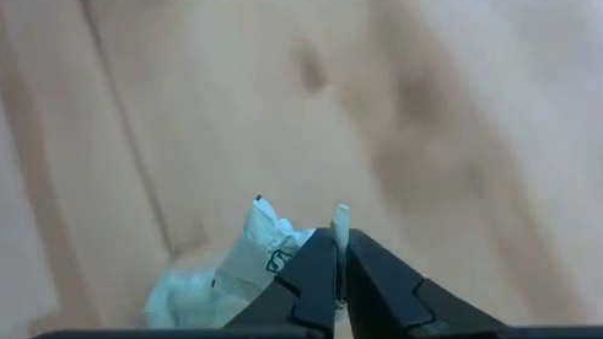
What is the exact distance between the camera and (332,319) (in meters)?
0.062

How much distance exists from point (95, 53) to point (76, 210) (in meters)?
0.069

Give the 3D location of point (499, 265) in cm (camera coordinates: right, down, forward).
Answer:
(8.1, 3.9, 15.9)

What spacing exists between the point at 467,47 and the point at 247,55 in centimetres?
10.0

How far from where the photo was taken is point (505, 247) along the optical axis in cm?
16.1

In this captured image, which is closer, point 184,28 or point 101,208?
point 101,208

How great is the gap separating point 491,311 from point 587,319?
0.039 m

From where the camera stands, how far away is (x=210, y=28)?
181 mm

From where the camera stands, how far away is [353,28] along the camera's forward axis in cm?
18.4

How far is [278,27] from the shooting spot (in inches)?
7.19

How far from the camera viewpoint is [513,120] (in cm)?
17.5

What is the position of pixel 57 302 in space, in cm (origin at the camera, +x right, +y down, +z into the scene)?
(-9.3, 5.1, 15.1)

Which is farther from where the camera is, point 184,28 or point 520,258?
point 184,28

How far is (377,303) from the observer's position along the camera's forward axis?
2.84 inches

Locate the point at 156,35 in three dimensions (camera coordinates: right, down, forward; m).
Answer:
(-0.064, -0.059, 0.180)

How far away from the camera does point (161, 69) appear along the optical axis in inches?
6.92

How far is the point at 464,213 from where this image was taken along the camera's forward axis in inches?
6.47

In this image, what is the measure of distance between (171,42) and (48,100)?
5.7 cm

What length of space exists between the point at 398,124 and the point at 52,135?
14.5cm

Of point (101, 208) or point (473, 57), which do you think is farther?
point (473, 57)

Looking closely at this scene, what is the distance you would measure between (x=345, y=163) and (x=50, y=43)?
13.8 cm
